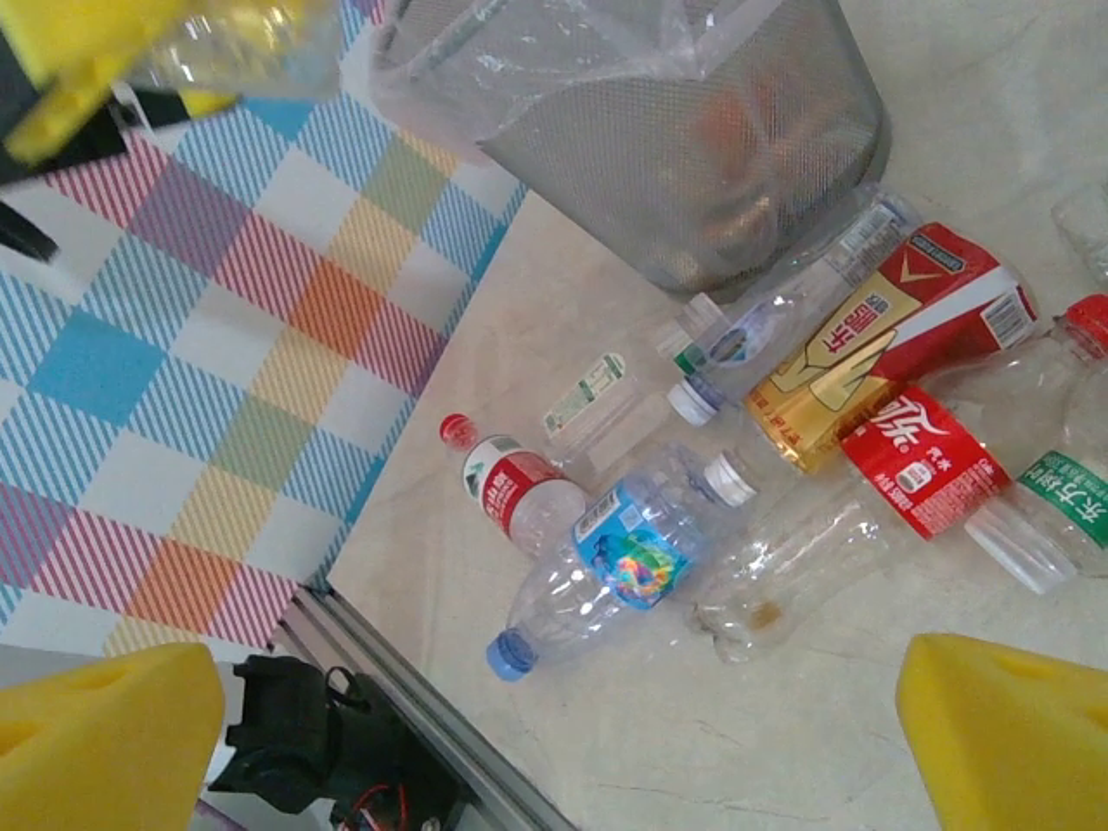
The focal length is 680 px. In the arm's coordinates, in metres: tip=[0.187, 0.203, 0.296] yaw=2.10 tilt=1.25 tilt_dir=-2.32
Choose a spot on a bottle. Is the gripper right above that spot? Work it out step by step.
Bottle: pixel (521, 492)
Going straight down, the gripper lands: below the image
Error right in the image ≈ -0.225 m
Error up in the image ≈ 0.235 m
Image right, in the arm's axes = (cos(yaw), sin(yaw)) = (cos(2.10), sin(2.10)) = (-0.505, 0.863)
Image up, in the arm's axes = (-sin(yaw), cos(yaw)) = (-0.863, -0.505)
Move = error right × image right + error up × image up = -0.225 × (-0.505, 0.863) + 0.235 × (-0.863, -0.505) = (-0.089, -0.313) m
Target = tip + move = (0.187, 0.203) + (-0.089, -0.313) = (0.098, -0.110) m
Distance to move = √((-0.089)² + (-0.313)²) = 0.325 m
Lined up (within 0.02 m)? 0.325 ≥ 0.02, so no
